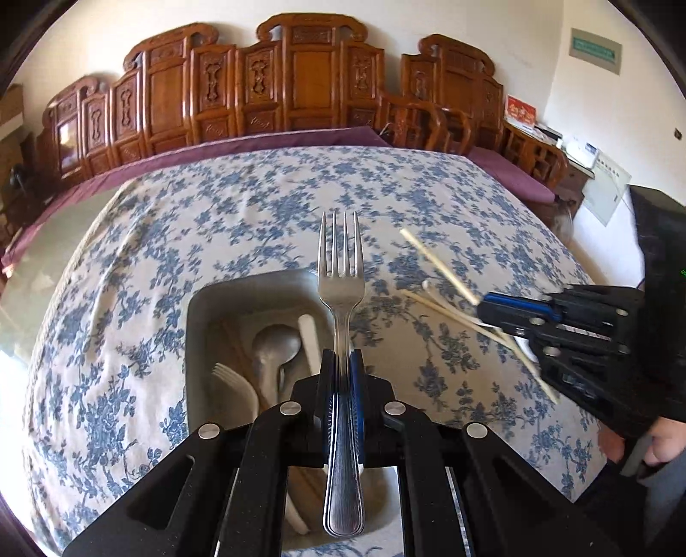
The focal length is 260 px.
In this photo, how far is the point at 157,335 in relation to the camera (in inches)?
8.91

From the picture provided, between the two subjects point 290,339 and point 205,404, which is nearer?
point 205,404

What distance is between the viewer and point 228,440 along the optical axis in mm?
67

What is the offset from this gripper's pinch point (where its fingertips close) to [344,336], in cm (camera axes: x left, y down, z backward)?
(-0.1, -1.2, -0.1)

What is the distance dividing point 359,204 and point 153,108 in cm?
124.2

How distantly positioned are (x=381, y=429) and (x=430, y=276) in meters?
0.27

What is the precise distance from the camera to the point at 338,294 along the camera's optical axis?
0.475 ft

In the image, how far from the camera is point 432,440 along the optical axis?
0.209ft

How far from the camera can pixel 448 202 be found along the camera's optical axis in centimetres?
45.0

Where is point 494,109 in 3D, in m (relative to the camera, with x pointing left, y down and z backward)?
(-0.920, -1.107, -1.116)

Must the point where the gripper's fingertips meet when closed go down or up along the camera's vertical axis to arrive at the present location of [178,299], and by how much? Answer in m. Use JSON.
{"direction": "up", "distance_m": 0.026}

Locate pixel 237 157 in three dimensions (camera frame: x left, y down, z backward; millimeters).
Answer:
(252, -322, -536)

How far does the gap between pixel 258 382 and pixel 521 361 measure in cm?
27.4

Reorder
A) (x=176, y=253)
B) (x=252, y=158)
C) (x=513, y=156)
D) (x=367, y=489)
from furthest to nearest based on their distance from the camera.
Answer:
(x=513, y=156)
(x=252, y=158)
(x=176, y=253)
(x=367, y=489)

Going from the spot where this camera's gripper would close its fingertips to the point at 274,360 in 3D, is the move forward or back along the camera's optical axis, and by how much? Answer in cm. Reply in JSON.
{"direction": "forward", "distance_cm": 8.6}

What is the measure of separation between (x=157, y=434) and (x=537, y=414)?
1.200 feet

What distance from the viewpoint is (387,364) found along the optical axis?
23.3 cm

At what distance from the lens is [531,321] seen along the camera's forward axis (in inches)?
5.10

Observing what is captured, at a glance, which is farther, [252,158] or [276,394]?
[252,158]

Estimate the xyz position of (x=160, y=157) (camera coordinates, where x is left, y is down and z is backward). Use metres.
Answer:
(0.842, -0.622, -0.883)

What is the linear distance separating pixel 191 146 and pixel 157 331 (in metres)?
1.14

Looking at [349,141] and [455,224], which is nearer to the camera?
[455,224]

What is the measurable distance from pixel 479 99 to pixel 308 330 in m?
1.64

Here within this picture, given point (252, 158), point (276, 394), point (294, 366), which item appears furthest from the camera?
point (252, 158)

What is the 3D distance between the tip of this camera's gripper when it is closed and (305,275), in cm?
11.5

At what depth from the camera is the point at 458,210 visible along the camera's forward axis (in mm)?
435

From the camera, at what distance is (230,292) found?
22.1 centimetres
